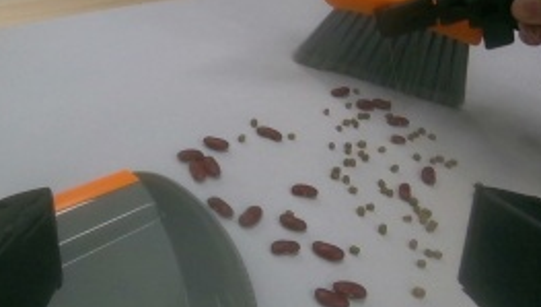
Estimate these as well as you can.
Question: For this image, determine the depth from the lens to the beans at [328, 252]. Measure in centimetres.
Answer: It's roughly 22.9 centimetres from the lens.

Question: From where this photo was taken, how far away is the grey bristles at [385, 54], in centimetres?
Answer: It's about 43.2 centimetres away.

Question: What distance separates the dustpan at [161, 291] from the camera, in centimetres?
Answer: Around 18.9 centimetres.

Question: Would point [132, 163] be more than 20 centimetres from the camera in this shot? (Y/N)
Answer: Y

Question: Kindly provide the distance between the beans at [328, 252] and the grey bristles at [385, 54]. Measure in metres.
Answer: Close to 0.258 metres.

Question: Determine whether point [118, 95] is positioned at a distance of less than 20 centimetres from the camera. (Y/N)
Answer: N

